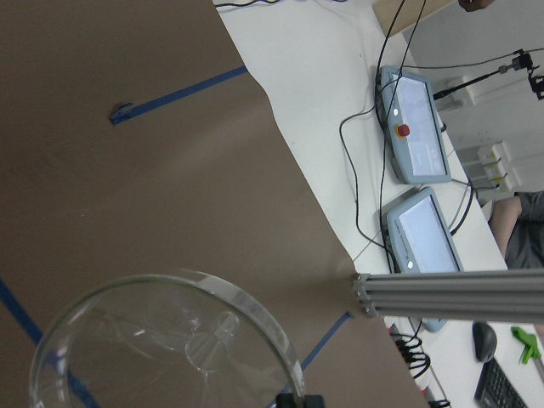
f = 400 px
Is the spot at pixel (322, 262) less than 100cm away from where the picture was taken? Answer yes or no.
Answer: yes
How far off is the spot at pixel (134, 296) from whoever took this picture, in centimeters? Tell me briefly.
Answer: In this image, the depth of the spot at pixel (134, 296) is roughly 21.9cm.
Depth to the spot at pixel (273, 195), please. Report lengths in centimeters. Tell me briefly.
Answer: In this image, the depth of the spot at pixel (273, 195) is roughly 56.8cm.
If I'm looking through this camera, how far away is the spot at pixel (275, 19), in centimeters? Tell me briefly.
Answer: Looking through the camera, the spot at pixel (275, 19) is about 81.6cm away.
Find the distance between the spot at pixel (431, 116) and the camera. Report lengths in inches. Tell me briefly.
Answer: The distance between the lens and the spot at pixel (431, 116) is 39.0in.
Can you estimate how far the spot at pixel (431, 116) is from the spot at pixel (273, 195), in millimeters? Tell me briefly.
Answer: The spot at pixel (273, 195) and the spot at pixel (431, 116) sit about 616mm from each other.
